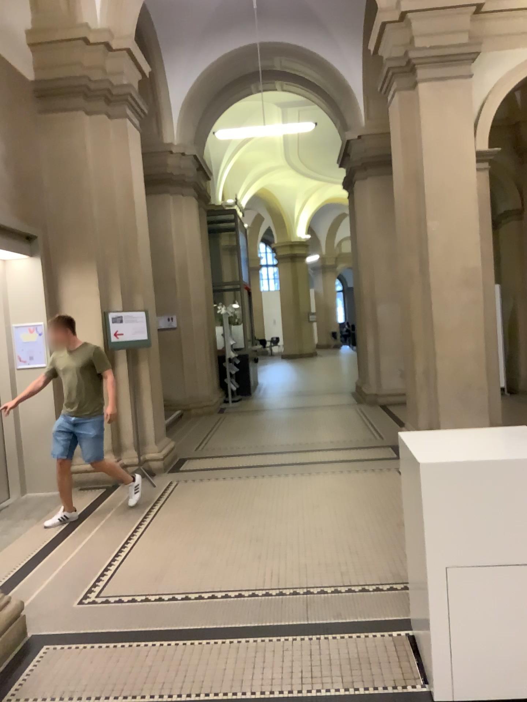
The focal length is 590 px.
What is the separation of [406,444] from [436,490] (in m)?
0.33

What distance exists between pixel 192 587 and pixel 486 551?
1.93 meters

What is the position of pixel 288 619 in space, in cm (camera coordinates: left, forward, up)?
(-12, 309, -142)

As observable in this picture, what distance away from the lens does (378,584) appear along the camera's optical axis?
134 inches

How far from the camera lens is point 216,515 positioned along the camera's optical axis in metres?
4.80

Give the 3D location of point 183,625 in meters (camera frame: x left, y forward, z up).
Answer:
(0.43, 3.11, -1.46)

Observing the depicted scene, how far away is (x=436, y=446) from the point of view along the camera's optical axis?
8.03 ft

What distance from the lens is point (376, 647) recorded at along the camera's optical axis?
2.77m

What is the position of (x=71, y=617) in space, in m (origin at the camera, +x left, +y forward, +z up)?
(1.08, 3.29, -1.50)

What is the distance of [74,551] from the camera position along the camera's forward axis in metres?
4.24

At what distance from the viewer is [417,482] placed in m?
2.35

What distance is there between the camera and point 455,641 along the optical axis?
232 cm

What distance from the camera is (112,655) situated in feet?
9.46

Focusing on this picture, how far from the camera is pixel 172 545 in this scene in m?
4.23

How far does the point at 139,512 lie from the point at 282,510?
1.22 metres
